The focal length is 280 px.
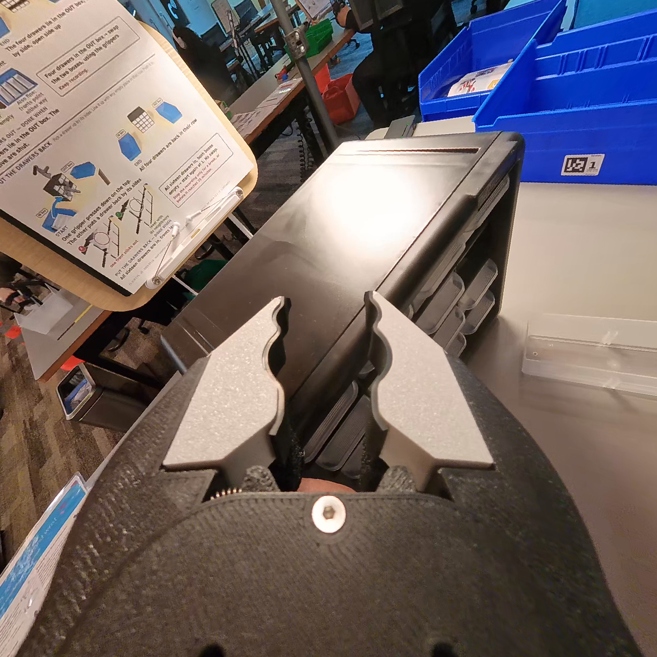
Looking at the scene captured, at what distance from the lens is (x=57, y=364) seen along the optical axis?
1.240 metres

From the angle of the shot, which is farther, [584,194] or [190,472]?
[584,194]

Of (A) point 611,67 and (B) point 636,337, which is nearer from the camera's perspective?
(B) point 636,337

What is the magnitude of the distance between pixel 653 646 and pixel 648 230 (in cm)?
38.5

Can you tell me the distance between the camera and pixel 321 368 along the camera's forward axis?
0.475 ft

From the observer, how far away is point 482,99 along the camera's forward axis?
1.958 ft

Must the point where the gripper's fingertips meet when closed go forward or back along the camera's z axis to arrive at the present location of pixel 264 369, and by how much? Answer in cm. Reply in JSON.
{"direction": "back", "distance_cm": 6.4}

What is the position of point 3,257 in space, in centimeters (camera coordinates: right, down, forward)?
(-216.5, -47.5, 183.5)

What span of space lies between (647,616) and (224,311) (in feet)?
1.195

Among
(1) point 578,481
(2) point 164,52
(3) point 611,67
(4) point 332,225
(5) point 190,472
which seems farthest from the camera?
(3) point 611,67

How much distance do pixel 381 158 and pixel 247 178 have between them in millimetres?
326

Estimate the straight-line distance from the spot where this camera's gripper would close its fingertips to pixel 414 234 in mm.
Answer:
68

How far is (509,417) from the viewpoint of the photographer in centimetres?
7.3

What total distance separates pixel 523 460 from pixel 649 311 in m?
0.358

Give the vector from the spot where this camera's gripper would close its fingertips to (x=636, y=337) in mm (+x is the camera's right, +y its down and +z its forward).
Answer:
(305, 25, 120)

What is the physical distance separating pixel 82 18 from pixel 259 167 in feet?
11.152

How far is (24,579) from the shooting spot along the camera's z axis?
417 millimetres

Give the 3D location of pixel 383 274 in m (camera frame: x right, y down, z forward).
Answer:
(0.032, -0.031, 0.161)

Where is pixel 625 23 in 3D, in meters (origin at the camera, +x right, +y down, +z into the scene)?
(0.405, -0.417, 0.376)

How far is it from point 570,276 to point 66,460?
2.805 meters

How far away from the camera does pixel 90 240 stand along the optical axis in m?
0.360

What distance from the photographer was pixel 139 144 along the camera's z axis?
1.206 feet

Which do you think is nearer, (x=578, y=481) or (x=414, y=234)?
(x=414, y=234)

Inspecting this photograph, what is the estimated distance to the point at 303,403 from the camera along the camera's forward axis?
0.455 ft

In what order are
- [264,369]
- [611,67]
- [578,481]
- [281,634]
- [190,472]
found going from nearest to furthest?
[281,634] < [190,472] < [264,369] < [578,481] < [611,67]

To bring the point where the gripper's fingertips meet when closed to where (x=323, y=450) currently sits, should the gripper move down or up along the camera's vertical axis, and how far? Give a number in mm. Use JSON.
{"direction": "down", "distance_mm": 96}

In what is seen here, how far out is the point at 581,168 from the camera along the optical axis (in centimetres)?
37.3
